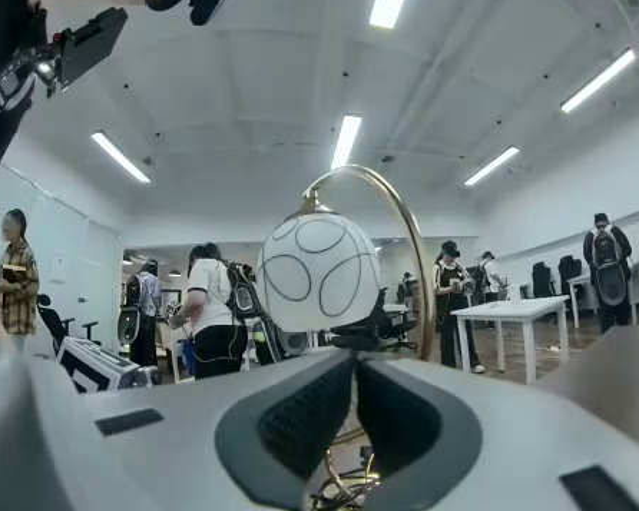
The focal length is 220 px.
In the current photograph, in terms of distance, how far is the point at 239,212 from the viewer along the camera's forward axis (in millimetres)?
3983

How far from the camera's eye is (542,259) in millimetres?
2902

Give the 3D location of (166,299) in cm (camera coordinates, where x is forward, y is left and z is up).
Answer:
(283.1, 218.8, -63.9)

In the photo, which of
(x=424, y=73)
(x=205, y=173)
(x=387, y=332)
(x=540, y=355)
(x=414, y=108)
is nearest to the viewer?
(x=540, y=355)

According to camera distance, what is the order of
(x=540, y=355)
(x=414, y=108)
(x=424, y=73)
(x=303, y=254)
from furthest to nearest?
(x=414, y=108), (x=424, y=73), (x=540, y=355), (x=303, y=254)

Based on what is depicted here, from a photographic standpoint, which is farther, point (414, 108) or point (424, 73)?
point (414, 108)

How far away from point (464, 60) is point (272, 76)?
2.306 meters

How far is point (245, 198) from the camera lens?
402.0 cm

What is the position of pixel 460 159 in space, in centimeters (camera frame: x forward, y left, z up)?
(323.7, -256.4, 178.5)

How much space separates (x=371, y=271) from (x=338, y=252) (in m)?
0.039

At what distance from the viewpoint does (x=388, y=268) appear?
5.377m

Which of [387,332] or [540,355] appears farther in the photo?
[387,332]

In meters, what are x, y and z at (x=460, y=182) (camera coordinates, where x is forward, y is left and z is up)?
(3.993, -3.092, 1.626)

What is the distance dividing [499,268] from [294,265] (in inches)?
222.99

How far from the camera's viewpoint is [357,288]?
0.182 m

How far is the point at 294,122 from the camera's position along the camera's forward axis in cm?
303.2

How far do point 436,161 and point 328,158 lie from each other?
204.3 centimetres

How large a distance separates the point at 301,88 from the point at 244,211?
7.750 feet

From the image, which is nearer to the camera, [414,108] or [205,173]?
[414,108]

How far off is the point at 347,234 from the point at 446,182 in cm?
503.7

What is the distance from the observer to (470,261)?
475.9 centimetres

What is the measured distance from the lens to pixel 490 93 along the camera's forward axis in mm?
1896

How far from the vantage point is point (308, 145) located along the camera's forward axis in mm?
3284
